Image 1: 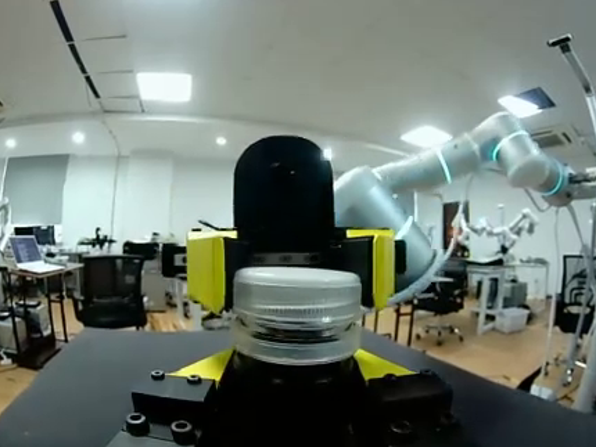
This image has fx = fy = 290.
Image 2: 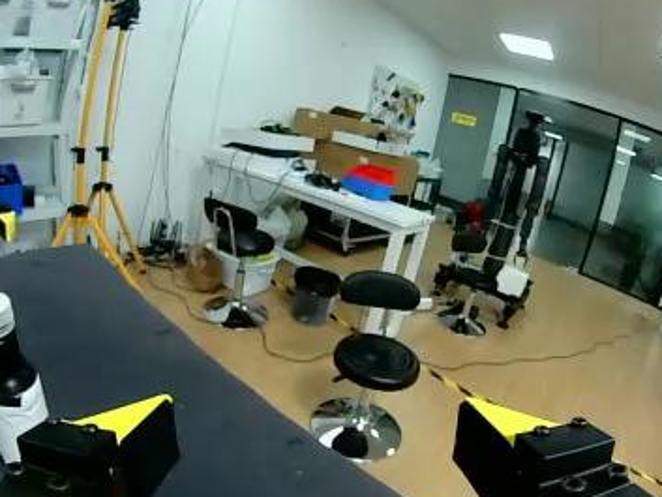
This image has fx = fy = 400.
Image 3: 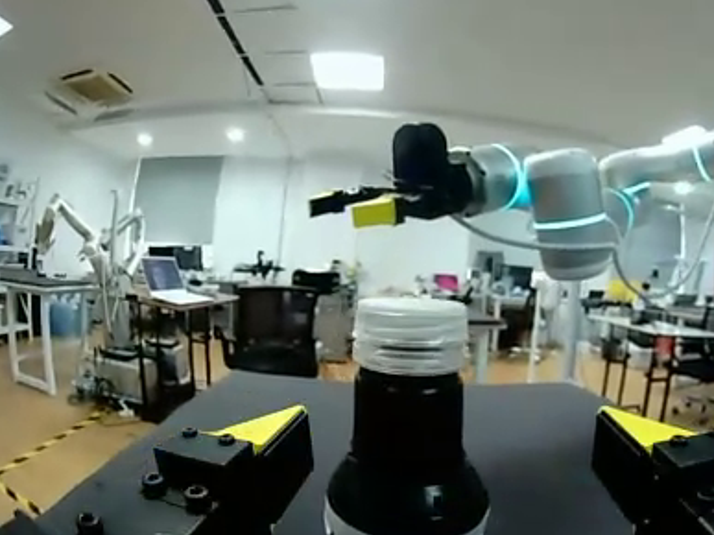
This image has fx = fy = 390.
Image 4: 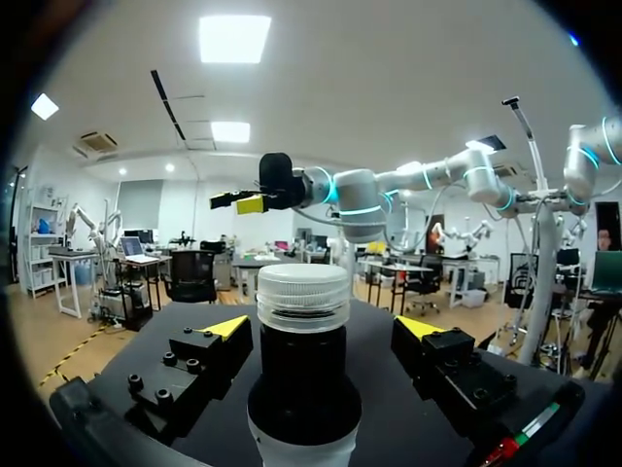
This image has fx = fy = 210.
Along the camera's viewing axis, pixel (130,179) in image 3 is three hundred eighty-seven centimetres out.
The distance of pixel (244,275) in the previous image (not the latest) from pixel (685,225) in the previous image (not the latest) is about four hundred eighty-eight centimetres.
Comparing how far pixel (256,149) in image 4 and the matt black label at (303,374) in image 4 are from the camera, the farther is pixel (256,149) in image 4.
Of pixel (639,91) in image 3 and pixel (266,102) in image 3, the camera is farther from pixel (266,102) in image 3.
